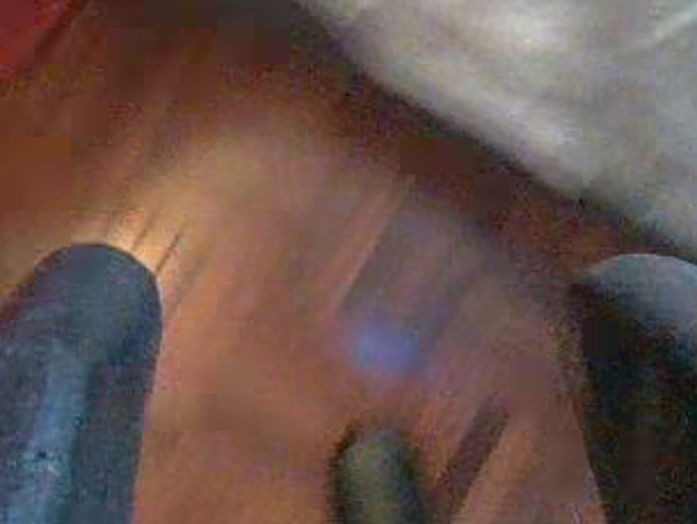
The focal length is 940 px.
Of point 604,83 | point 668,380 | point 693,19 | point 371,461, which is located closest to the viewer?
point 668,380

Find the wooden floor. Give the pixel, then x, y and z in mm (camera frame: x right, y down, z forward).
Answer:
(245, 454), at (-78, 142, 677)

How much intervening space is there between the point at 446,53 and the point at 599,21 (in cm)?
10.0

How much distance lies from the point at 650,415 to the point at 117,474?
0.155ft

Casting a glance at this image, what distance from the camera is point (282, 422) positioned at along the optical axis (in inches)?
26.65

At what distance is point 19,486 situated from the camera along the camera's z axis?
60mm

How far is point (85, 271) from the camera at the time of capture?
0.295ft

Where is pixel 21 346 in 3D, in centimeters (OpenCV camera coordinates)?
(-2.7, 0.7, 7.3)

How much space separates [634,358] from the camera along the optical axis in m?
0.088

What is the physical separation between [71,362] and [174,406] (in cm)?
62.3

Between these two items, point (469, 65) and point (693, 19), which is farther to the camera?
point (469, 65)

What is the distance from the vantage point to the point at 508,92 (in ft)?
1.419

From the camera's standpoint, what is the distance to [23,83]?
67.0 centimetres

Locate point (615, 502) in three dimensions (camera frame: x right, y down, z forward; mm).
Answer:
(26, 24, 92)

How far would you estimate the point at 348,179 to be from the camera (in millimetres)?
676

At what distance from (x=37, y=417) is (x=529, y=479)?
2.128 ft

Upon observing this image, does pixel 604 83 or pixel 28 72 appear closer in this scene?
pixel 604 83

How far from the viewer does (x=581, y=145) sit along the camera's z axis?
1.463ft
